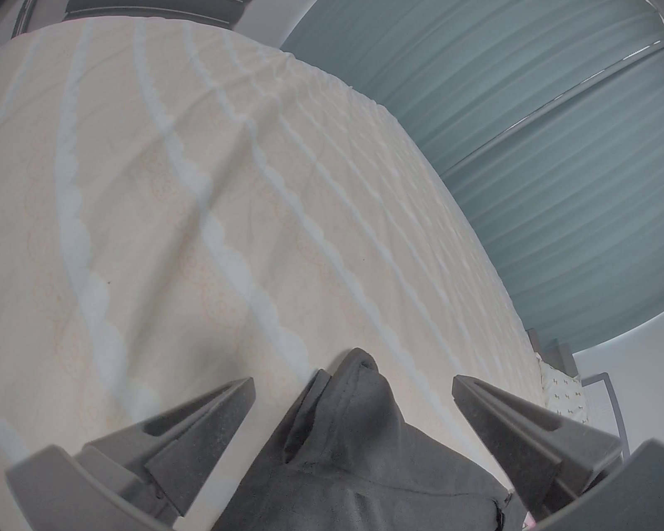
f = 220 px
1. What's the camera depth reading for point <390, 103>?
116.7 centimetres.
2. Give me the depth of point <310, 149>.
23.6 centimetres.
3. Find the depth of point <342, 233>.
19.8 centimetres.
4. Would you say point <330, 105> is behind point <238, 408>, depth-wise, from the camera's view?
Yes.
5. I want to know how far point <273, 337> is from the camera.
11.4 centimetres.
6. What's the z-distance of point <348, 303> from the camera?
16.3 centimetres.
